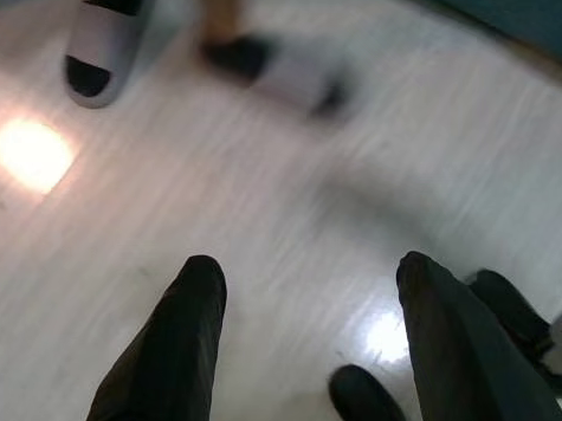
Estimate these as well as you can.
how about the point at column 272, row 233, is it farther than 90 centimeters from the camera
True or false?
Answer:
False
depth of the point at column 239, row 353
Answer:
Approximately 24.5 inches
